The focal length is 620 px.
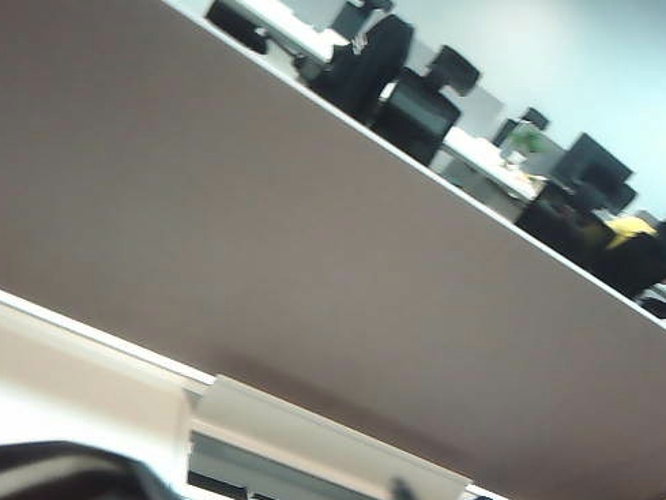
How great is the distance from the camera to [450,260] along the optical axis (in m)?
0.650

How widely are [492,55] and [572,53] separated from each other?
0.688m

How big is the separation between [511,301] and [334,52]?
2.346 metres

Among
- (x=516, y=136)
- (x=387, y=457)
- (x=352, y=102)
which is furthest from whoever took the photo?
(x=516, y=136)

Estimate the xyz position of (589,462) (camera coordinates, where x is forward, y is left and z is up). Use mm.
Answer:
(858, -352, -292)

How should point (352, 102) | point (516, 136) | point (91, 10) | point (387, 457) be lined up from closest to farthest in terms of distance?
1. point (91, 10)
2. point (387, 457)
3. point (352, 102)
4. point (516, 136)

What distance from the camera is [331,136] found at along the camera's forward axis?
22.07 inches

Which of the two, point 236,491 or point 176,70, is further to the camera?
point 236,491

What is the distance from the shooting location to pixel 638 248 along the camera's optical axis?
3.459 metres

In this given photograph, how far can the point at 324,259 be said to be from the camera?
63.0cm

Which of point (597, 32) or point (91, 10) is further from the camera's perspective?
point (597, 32)

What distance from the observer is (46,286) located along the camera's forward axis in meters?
0.610

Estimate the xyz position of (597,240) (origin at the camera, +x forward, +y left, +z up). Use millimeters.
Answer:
(3218, -1360, 49)

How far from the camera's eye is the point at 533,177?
14.800ft

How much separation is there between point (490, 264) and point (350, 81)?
89.47 inches

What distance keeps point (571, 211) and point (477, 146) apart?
1313mm

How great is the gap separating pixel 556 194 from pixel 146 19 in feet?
10.249

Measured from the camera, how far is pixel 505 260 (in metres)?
0.659

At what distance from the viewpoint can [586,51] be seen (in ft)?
18.039

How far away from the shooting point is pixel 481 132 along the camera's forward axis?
14.993 ft

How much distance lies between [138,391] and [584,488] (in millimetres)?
641

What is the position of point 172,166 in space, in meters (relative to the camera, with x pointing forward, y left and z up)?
(0.558, 0.146, 0.075)

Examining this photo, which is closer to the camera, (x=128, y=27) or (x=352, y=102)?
(x=128, y=27)
